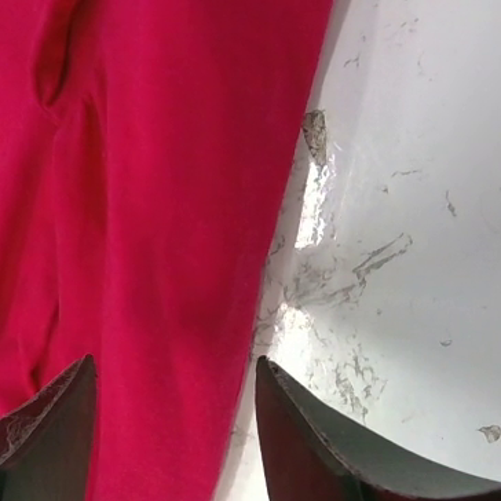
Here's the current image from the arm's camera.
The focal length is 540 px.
Q1. Distance the end effector must still advance to draw level with the red cloth near (103, 117)?
A1. 0.073 m

Q2. Side offset from my fingertips to the red cloth near (103, 117)?
A2. left: 0.022 m

